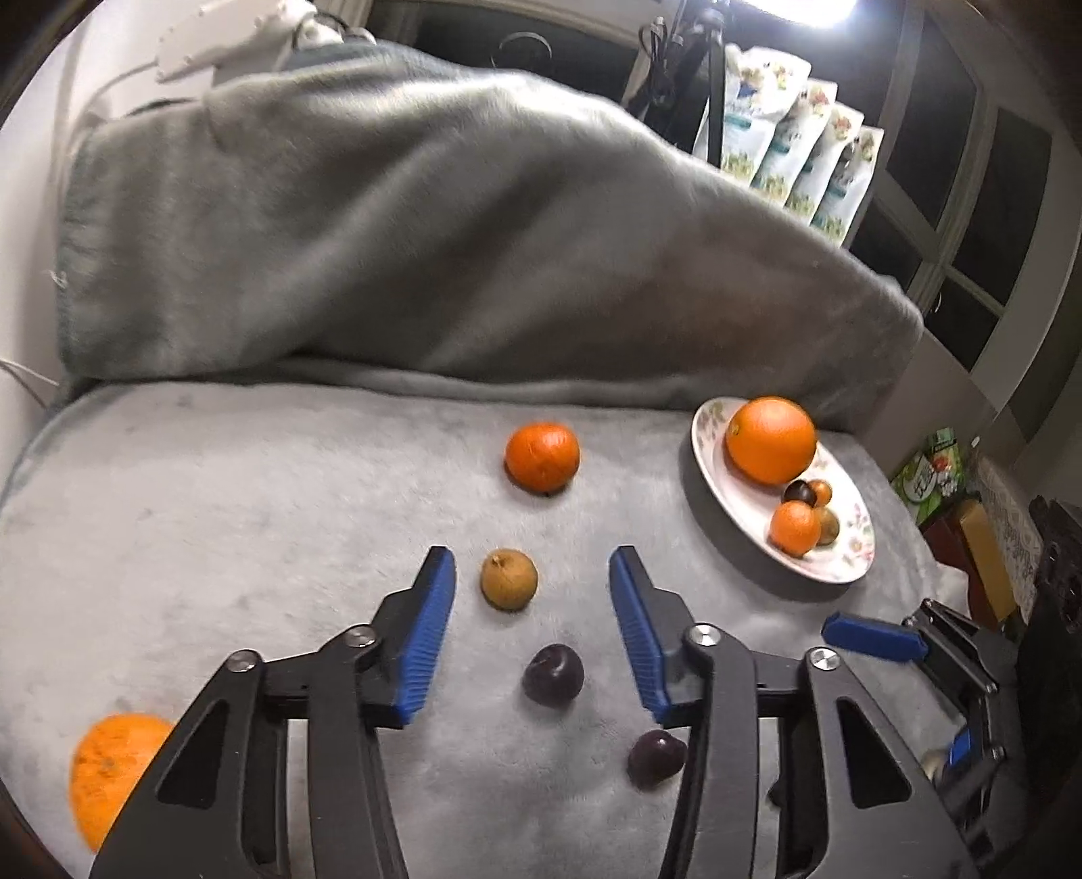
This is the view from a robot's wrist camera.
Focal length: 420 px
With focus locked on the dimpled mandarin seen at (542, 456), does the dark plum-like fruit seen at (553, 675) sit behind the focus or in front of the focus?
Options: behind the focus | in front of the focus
in front of the focus
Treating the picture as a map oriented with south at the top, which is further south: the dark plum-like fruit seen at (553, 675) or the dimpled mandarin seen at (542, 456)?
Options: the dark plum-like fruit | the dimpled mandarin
the dimpled mandarin
